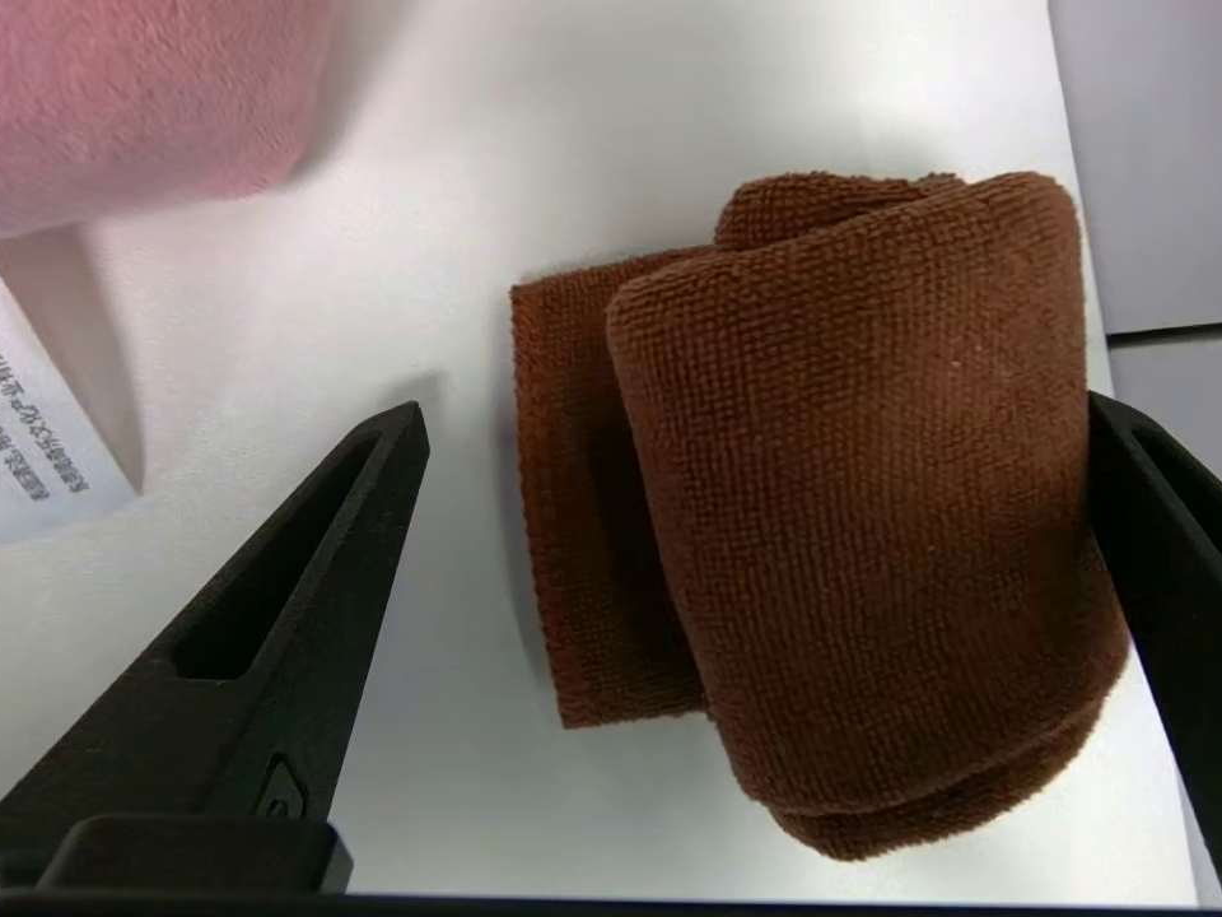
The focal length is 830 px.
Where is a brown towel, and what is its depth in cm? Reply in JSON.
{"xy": [847, 364], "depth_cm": 9.9}
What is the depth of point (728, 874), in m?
0.165
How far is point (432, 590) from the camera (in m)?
0.140
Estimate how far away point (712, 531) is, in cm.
10.7
